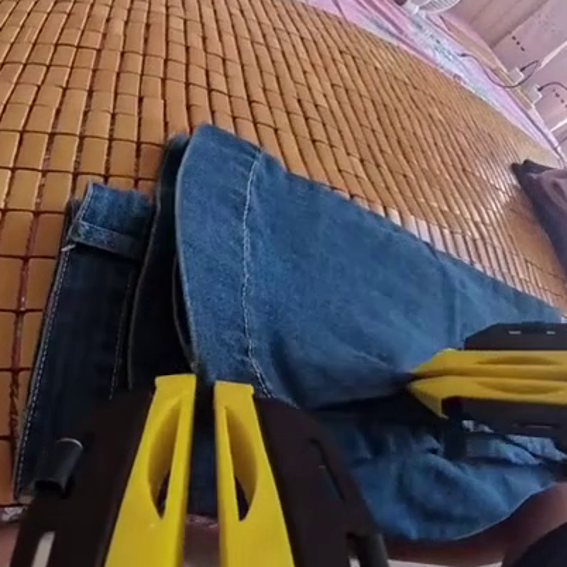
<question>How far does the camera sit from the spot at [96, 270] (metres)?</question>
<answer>0.196</answer>
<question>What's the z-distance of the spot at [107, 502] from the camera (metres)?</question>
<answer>0.066</answer>
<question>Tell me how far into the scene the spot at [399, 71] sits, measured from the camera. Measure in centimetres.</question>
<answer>68.9</answer>
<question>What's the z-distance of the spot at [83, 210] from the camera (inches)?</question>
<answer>7.9</answer>
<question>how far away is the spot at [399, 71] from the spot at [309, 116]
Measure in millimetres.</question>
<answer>367</answer>
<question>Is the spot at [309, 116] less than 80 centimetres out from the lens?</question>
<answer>Yes</answer>
